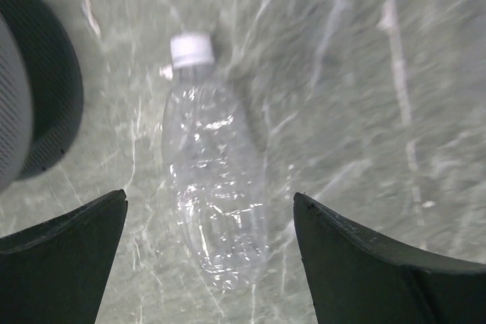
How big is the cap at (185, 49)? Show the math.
Physical span ≈ 3.4 cm
Endpoints: (170, 52), (211, 46)
Span in the image = sqrt((211 - 170)^2 + (52 - 46)^2) = 41 px
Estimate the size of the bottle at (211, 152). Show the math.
Physical span ≈ 25.4 cm
Endpoints: (190, 33), (235, 288)
Span in the image = sqrt((235 - 190)^2 + (288 - 33)^2) = 259 px
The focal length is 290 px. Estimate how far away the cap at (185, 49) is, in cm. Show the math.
Distance from the camera = focal length * physical span / span in the image = 290 * 3.4 / 41 = 24.0 cm
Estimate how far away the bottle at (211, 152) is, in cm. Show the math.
Distance from the camera = focal length * physical span / span in the image = 290 * 25.4 / 259 = 28.4 cm
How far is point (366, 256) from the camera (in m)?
0.076
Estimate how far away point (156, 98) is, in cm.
25.7
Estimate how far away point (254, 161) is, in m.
0.265
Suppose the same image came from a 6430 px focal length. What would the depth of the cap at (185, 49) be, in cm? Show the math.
Distance from the camera = focal length * physical span / span in the image = 6430 * 3.4 / 41 = 533.2 cm
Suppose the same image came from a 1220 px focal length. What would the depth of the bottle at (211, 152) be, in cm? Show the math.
Distance from the camera = focal length * physical span / span in the image = 1220 * 25.4 / 259 = 119.6 cm
